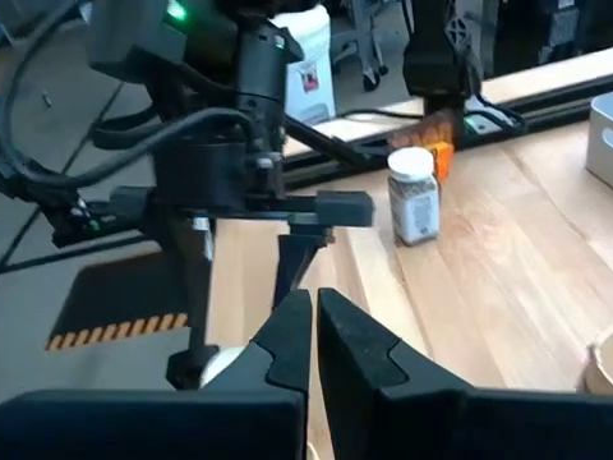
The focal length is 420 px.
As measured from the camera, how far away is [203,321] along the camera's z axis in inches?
18.70

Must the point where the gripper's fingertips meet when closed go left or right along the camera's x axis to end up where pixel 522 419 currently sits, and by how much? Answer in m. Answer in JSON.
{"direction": "right", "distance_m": 0.017}

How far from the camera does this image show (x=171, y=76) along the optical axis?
0.759 ft

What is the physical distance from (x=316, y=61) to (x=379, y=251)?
195.0 centimetres

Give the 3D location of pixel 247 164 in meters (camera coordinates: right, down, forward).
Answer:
(-0.036, -0.039, 0.245)

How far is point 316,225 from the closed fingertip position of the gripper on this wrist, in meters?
0.15

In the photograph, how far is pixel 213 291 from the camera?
507mm

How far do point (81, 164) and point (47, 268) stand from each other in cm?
102.7

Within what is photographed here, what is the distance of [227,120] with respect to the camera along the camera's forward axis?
0.24 metres

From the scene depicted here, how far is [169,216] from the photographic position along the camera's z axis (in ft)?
0.91

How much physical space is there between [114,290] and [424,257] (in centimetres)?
163.8

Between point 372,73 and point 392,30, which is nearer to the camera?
point 372,73

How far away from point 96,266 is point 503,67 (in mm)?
2345

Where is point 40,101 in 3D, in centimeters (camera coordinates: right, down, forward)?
(-271.8, -131.3, 398.6)

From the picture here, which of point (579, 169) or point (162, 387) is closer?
point (579, 169)

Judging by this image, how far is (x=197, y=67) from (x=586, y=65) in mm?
725

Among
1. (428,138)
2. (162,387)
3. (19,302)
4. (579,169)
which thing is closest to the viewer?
(428,138)

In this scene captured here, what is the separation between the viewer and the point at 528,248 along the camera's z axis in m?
0.46

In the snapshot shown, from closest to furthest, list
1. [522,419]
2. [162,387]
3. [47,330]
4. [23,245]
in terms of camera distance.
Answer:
[522,419] < [162,387] < [47,330] < [23,245]

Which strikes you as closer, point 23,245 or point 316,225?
point 316,225

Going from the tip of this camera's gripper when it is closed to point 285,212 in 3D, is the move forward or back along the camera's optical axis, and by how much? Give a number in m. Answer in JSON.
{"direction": "forward", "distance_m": 0.162}

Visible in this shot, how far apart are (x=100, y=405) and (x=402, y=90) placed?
2.79 metres

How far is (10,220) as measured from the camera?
2.41 meters

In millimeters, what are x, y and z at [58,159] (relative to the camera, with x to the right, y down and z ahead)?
(-1808, -517, 2856)

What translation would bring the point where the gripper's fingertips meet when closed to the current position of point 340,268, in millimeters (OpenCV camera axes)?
(38, 27, 385)

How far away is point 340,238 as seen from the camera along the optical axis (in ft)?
1.75

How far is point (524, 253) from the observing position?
45.8cm
